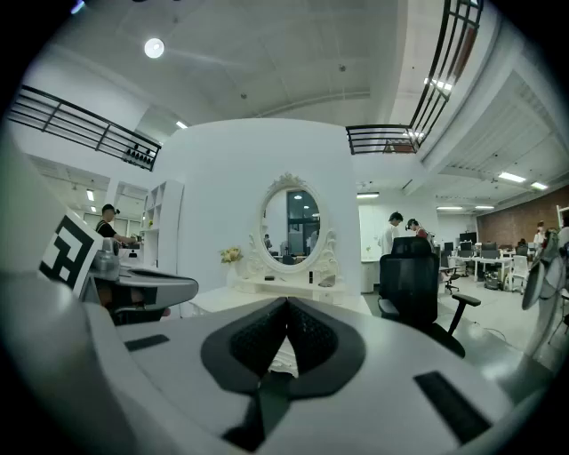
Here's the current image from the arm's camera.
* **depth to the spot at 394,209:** 2.90 m.
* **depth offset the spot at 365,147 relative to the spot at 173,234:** 0.96 m.
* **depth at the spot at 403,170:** 2.04 m.
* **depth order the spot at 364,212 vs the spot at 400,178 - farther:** The spot at 364,212.
